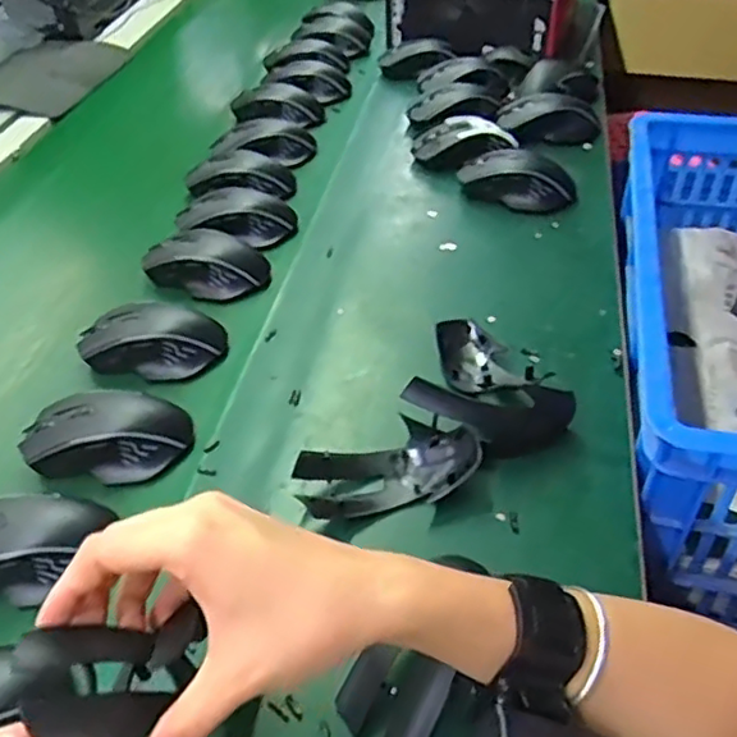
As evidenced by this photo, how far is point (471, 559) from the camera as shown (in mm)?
472

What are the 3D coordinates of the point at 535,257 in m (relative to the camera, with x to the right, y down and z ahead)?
(0.162, -0.107, 0.727)

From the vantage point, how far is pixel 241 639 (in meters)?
0.287

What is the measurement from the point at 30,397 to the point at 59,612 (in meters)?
0.344

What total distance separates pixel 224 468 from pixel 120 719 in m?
0.239

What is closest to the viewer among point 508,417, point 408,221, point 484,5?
point 508,417

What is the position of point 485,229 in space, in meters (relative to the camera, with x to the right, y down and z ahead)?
(0.118, -0.140, 0.752)

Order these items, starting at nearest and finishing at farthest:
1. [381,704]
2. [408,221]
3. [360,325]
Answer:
[381,704]
[360,325]
[408,221]

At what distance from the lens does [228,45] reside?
1647 mm

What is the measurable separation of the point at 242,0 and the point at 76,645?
1.520 meters

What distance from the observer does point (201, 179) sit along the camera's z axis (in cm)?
79.1

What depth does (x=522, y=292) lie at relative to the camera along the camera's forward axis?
2.268 ft

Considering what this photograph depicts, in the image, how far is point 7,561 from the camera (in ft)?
1.484

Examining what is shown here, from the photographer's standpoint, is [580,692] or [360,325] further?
[360,325]

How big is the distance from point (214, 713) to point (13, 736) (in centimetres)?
7.0

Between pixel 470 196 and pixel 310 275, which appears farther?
pixel 470 196

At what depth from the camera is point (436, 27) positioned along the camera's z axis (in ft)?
3.289

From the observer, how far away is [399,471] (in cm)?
51.3

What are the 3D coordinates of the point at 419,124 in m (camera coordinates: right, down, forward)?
(0.059, -0.286, 0.877)

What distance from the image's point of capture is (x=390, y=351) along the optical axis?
1.987 feet

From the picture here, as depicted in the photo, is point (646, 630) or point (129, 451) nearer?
point (646, 630)

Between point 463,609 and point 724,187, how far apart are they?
1124 millimetres

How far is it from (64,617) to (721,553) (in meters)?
0.455
